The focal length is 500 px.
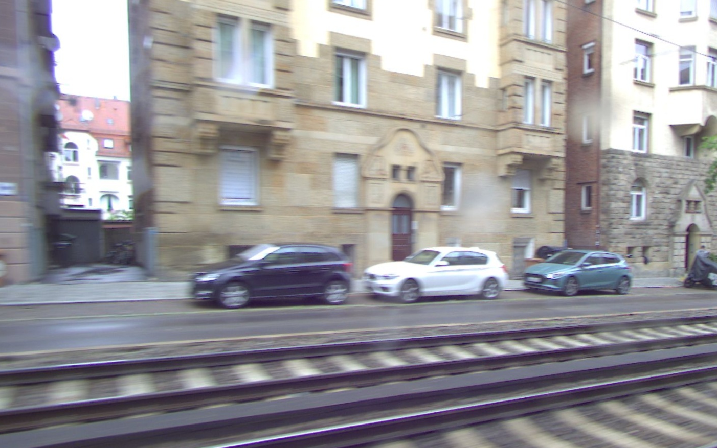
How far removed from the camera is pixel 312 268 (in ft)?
39.5

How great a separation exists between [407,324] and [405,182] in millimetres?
10805

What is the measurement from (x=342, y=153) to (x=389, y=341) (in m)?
10.9

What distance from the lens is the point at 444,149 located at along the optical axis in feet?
63.6

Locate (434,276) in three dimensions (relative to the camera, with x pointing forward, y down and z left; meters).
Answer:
(13.49, 1.35, -2.07)

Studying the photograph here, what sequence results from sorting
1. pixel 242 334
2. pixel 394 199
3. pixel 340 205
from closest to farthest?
1. pixel 242 334
2. pixel 340 205
3. pixel 394 199

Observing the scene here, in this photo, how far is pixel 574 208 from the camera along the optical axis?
83.0ft

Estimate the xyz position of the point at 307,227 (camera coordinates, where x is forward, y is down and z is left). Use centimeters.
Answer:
(1679, 13, 169)

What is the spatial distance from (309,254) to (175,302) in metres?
3.21

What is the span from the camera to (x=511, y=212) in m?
20.9

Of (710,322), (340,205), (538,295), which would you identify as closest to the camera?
(710,322)

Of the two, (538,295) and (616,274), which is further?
(616,274)

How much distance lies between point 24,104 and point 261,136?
246 inches

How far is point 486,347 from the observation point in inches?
297

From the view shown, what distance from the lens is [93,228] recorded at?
1092 inches

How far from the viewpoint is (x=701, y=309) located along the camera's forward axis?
39.9 feet

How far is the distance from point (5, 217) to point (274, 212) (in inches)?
277

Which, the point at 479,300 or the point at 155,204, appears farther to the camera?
the point at 155,204

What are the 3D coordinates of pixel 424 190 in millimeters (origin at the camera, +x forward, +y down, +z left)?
(18864, -1183, -2462)

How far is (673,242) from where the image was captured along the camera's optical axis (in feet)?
84.5

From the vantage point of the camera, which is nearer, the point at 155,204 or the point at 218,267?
the point at 218,267

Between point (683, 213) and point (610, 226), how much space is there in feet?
18.6

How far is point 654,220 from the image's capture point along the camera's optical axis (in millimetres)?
25277
